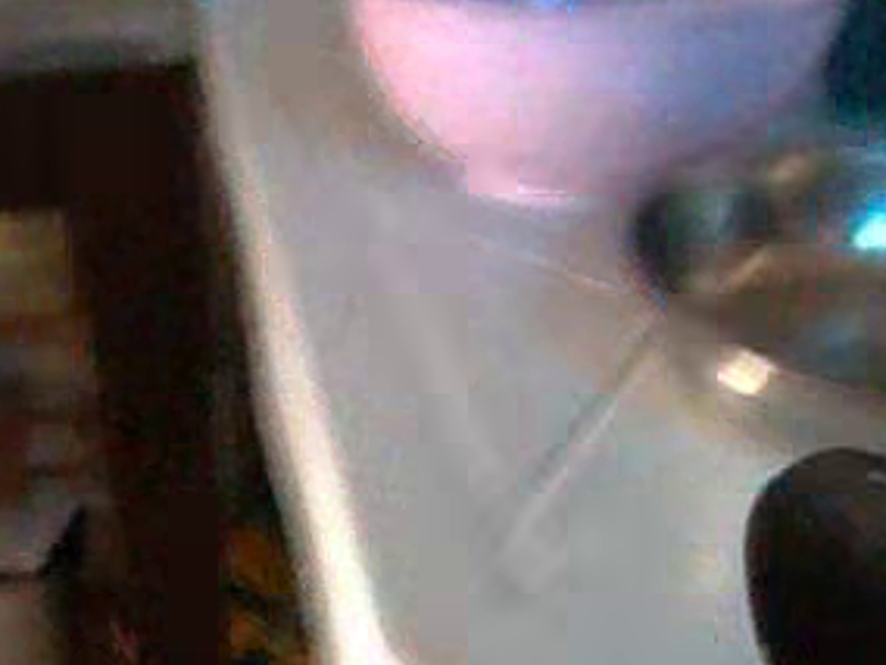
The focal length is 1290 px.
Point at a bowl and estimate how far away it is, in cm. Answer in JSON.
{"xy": [550, 70], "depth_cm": 31.0}
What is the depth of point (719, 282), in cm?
30.1
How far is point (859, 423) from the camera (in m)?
0.234
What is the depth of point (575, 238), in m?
0.338
